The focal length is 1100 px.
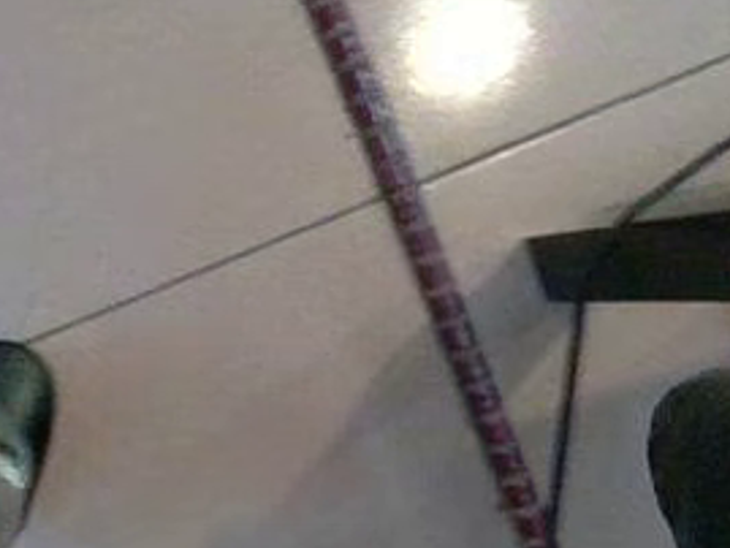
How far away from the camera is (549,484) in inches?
26.32

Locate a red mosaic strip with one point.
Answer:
(416, 248)

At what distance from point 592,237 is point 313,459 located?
198 mm

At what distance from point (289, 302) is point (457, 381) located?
0.360 feet

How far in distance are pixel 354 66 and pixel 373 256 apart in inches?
4.25

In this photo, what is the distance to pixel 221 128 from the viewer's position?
0.619 meters

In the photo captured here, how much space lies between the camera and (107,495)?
0.607 meters

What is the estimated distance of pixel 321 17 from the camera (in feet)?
2.075

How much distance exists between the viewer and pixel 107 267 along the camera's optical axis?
606 mm

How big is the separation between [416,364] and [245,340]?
0.101m

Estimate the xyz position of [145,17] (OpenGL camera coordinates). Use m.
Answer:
(-0.122, 0.142, -0.609)

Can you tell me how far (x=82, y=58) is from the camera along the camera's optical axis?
23.66 inches

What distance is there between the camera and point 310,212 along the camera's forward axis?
0.636 m

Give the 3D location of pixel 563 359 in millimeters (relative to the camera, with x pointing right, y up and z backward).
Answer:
(114, -51, -667)

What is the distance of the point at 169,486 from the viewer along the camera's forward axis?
2.019 ft
